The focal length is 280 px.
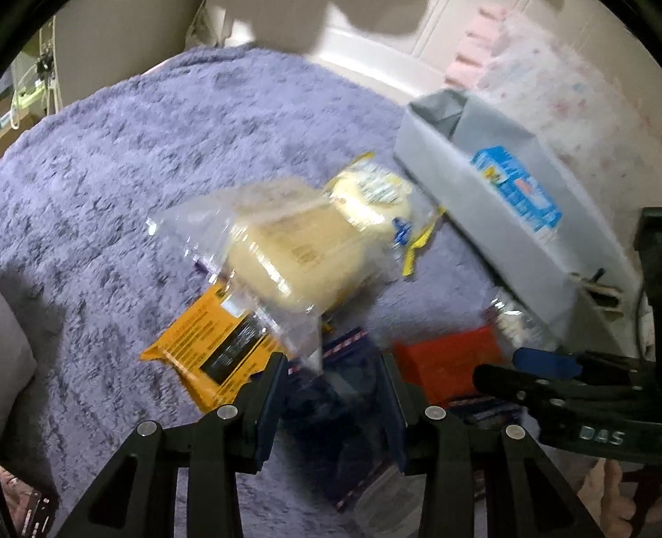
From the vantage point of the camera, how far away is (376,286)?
201 millimetres

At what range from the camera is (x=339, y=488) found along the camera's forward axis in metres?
0.117

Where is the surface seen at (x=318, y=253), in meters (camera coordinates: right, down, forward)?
(-0.006, -0.008, 0.137)

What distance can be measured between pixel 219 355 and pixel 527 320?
0.813 ft

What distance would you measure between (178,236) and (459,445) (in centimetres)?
14.6

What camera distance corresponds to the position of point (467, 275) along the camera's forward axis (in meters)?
0.235

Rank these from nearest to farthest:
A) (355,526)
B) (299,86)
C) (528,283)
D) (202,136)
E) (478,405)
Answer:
(355,526), (478,405), (528,283), (202,136), (299,86)

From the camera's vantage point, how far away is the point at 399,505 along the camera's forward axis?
0.116 metres

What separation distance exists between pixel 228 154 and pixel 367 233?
154mm

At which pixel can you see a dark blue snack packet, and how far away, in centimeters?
(341, 415), 14.4 centimeters

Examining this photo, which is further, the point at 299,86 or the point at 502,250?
the point at 299,86

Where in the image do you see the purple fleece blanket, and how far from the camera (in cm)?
(149, 165), 20.5 cm

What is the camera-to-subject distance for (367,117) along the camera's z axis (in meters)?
0.331

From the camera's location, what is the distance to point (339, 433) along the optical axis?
13.7 cm

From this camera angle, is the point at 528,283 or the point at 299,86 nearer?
the point at 528,283

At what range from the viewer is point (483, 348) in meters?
0.185

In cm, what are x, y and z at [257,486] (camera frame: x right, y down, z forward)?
(-4.0, 11.4, 10.8)

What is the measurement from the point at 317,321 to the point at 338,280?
0.091ft

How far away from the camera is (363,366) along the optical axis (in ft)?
0.543
